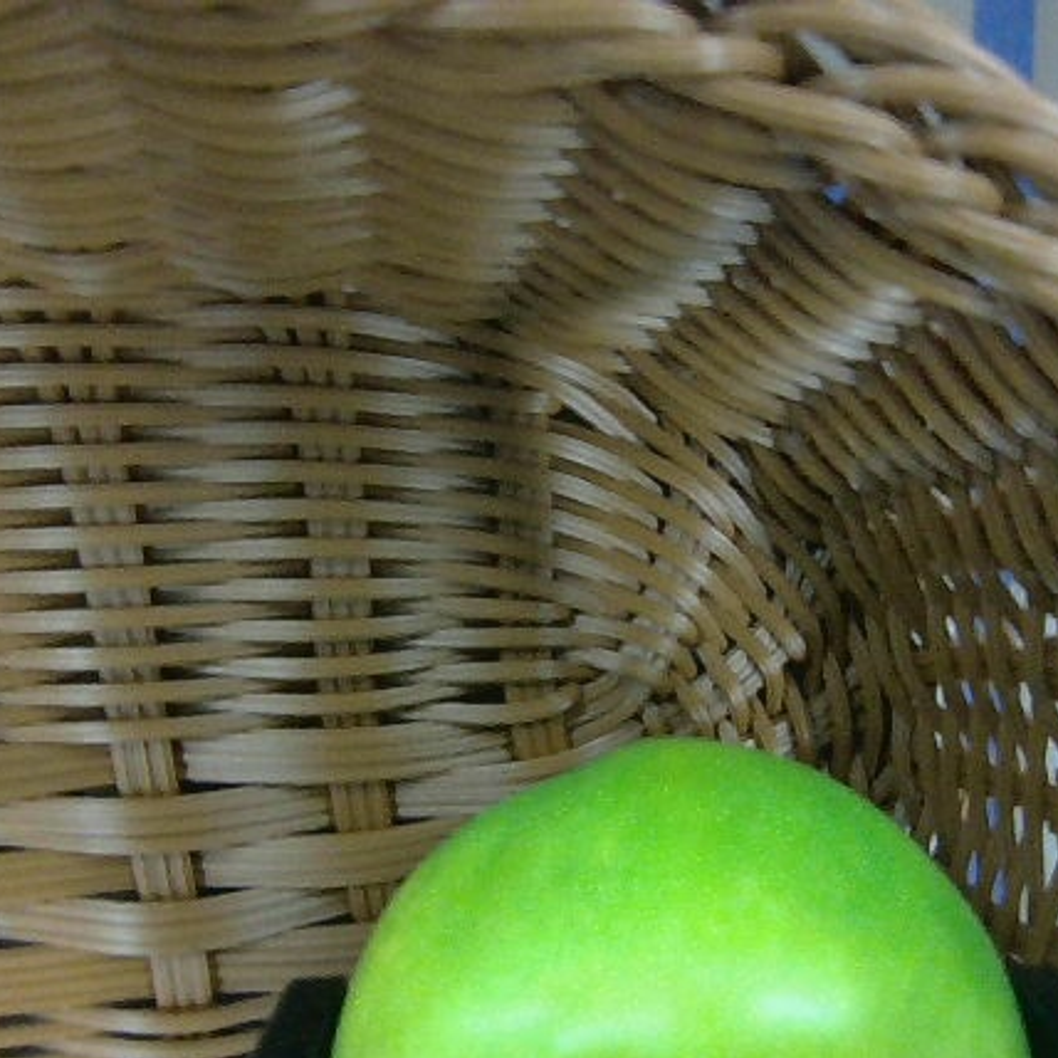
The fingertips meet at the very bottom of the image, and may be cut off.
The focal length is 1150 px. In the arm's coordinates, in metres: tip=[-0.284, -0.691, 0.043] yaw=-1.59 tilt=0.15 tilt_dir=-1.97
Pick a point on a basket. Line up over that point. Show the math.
Basket: at (344, 414)
Where the gripper would land: (626, 904)
Offset right in the picture: about -0.042 m
Offset up in the picture: about 0.083 m
Picture right, in the arm's axes = (cos(yaw), sin(yaw)) = (cos(-1.59), sin(-1.59)) = (-0.019, -1.000)
Picture up, in the arm's axes = (-sin(yaw), cos(yaw)) = (1.000, -0.019)
Move = offset right * picture right + offset up * picture up = -0.042 * (-0.019, -1.000) + 0.083 * (1.000, -0.019) = (0.084, 0.040) m
Goal = tip + move = (-0.284, -0.691) + (0.084, 0.040) = (-0.200, -0.651) m
Length of the move = sqrt(0.084^2 + 0.040^2) = 0.093 m
Lined up before the move (within 0.02 m)? 0.093 >= 0.02, so no
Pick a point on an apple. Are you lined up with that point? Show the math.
Apple: at (685, 965)
Where the gripper would land: (626, 904)
Offset right in the picture: about -0.006 m, after correcting for the viewing angle (in raw pixels, the point is right of the landing spot)
Offset up in the picture: about 0.027 m, after correcting for the viewing angle (in raw pixels, the point is below the landing spot)
Picture right, in the arm's axes = (cos(yaw), sin(yaw)) = (cos(-1.59), sin(-1.59)) = (-0.019, -1.000)
Picture up, in the arm's axes = (-sin(yaw), cos(yaw)) = (1.000, -0.019)
Move = offset right * picture right + offset up * picture up = -0.006 * (-0.019, -1.000) + 0.027 * (1.000, -0.019) = (0.027, 0.005) m
Goal = tip + move = (-0.284, -0.691) + (0.027, 0.005) = (-0.257, -0.686) m
Length of the move = sqrt(0.027^2 + 0.005^2) = 0.027 m
Lined up (within 0.02 m)? 0.027 >= 0.02, so no
